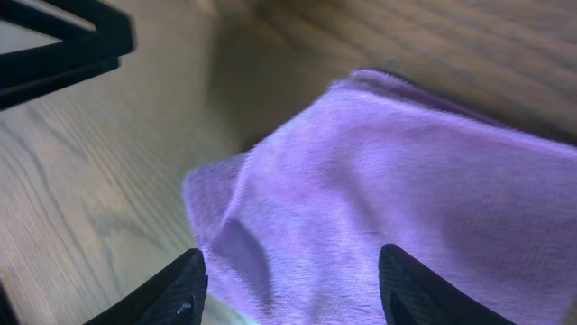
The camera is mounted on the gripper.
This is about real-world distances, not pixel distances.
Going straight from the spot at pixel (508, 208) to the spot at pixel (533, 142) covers 3 cm.
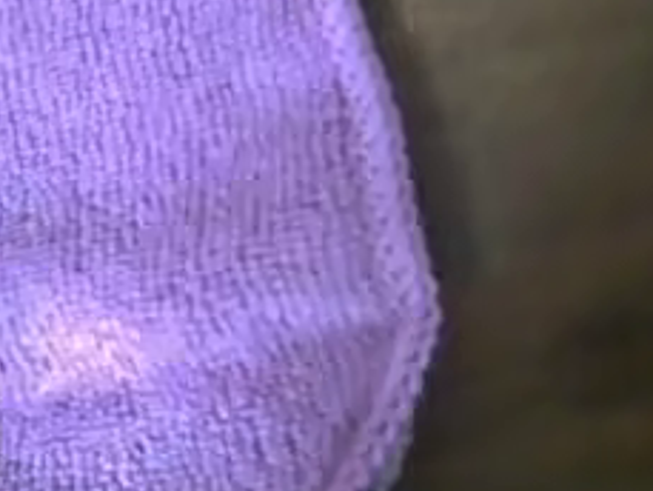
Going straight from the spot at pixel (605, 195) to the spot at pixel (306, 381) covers 4 cm.
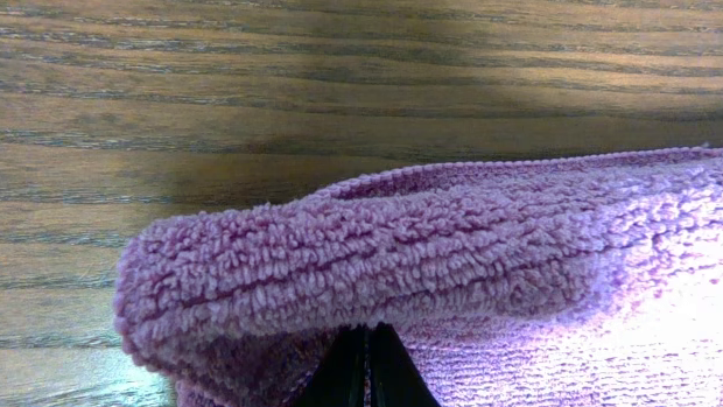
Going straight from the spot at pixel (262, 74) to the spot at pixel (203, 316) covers 6 cm.
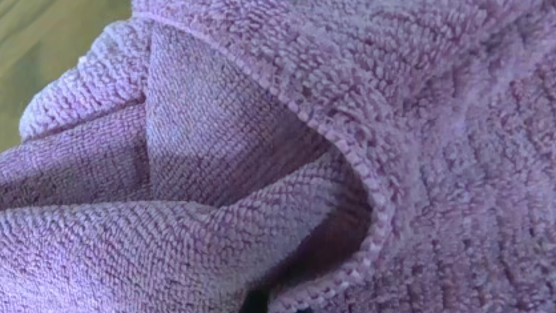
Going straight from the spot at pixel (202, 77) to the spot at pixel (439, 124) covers 6 cm.
